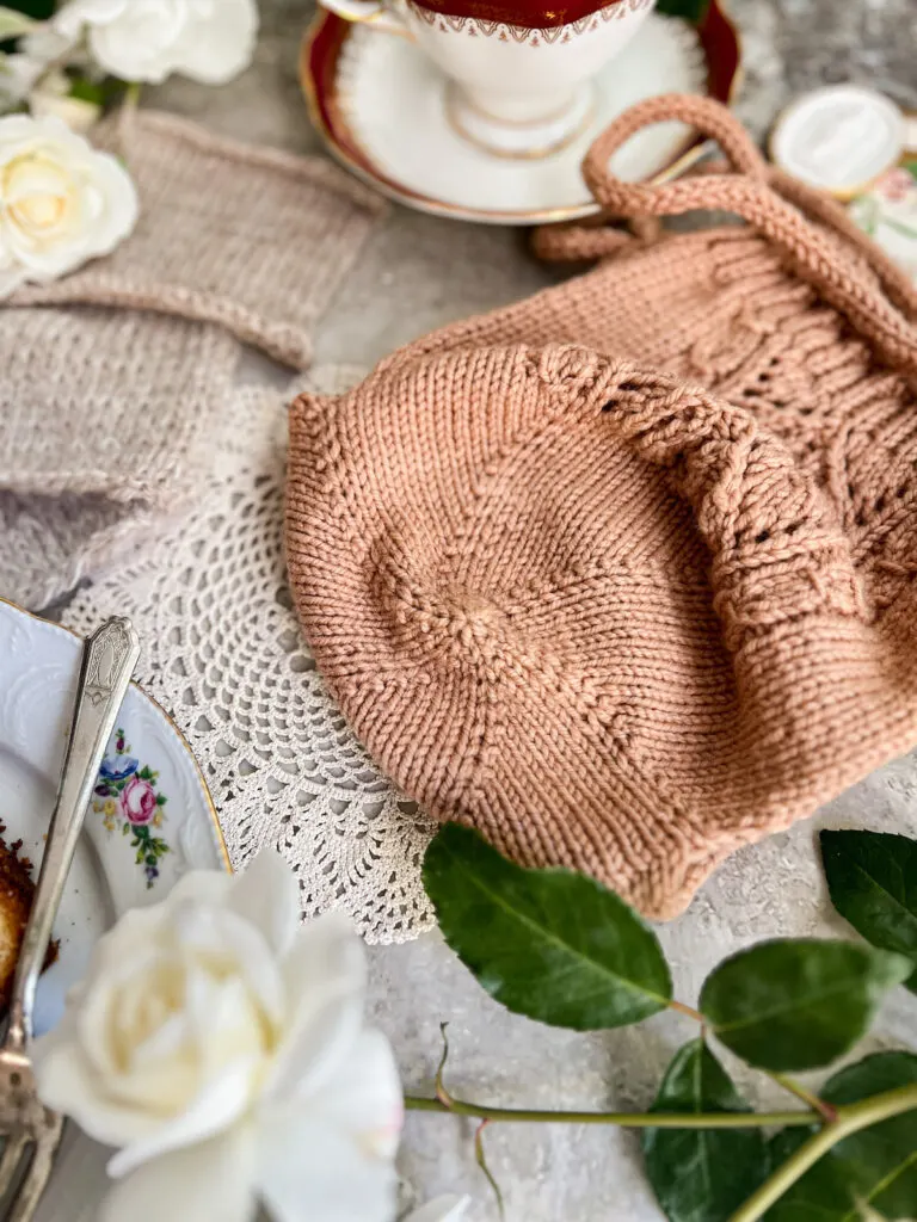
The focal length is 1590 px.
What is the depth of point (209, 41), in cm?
52.0
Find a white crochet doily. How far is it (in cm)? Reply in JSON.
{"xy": [264, 687], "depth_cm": 43.8}
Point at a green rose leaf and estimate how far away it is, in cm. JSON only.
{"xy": [543, 936], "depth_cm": 36.4}
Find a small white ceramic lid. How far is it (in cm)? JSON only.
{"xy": [838, 139], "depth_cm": 51.7}
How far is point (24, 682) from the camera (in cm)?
41.5
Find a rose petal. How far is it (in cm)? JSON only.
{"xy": [319, 1006], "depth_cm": 33.2}
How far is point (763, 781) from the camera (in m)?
0.39
